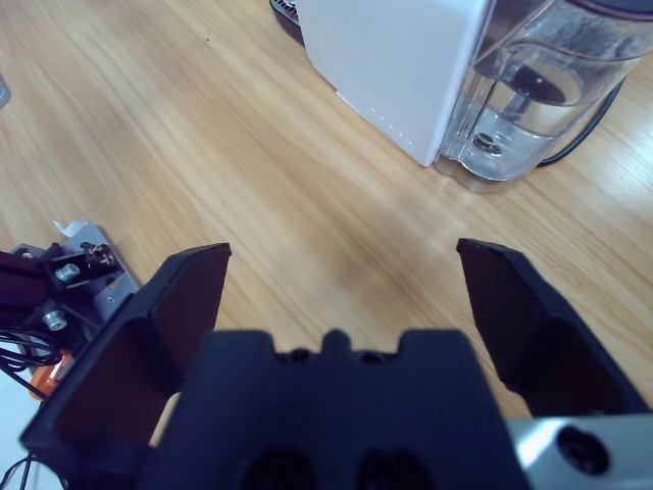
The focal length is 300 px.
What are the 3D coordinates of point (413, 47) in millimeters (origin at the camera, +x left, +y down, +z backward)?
(-48, -129, -183)

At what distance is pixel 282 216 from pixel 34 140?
32.6cm

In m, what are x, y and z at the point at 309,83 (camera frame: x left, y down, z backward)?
(0.026, -0.184, -0.316)

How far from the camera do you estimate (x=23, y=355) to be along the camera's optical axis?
23.6 centimetres

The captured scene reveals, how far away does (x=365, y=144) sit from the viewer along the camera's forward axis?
0.292 meters

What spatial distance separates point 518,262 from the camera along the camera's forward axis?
9.0 centimetres

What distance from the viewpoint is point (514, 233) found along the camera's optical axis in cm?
25.7

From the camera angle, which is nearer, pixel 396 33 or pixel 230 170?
pixel 396 33

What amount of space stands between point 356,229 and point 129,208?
0.231 metres

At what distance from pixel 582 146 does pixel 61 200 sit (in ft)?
1.693

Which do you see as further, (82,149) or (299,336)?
(82,149)

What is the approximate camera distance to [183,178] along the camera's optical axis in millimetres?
306

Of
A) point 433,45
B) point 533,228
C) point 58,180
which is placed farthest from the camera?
point 58,180

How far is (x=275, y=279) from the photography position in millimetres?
271

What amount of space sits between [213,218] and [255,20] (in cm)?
24.2

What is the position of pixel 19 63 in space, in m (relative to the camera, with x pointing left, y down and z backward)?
(0.426, -0.265, -0.383)

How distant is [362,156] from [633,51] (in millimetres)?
196

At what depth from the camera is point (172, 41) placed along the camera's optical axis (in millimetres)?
353

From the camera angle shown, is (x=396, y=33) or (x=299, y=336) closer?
(x=396, y=33)

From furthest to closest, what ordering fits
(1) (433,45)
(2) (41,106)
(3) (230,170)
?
(2) (41,106) → (3) (230,170) → (1) (433,45)

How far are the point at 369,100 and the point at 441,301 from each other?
0.185 meters

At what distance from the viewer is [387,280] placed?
260 mm

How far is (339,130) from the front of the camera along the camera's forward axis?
29.9 cm
